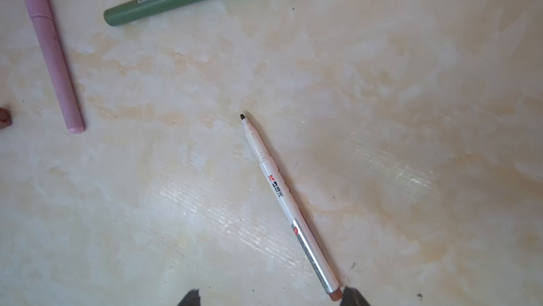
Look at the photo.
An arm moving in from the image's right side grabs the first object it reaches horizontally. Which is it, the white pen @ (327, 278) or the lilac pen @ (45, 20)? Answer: the white pen
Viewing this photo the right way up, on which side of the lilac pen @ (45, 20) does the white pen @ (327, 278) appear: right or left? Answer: right
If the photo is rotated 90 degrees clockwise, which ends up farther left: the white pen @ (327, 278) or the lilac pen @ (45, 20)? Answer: the white pen
